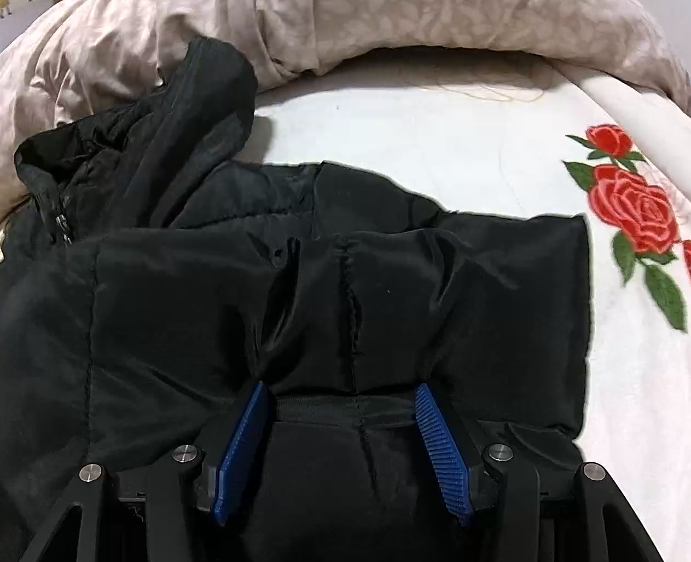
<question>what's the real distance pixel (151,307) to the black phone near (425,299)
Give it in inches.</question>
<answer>not in this picture</answer>
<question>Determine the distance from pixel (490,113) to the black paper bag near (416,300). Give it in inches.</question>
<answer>not visible</answer>
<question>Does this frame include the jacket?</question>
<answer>yes</answer>
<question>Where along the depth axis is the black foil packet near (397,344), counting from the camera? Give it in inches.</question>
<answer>can't see any black foil packet</answer>
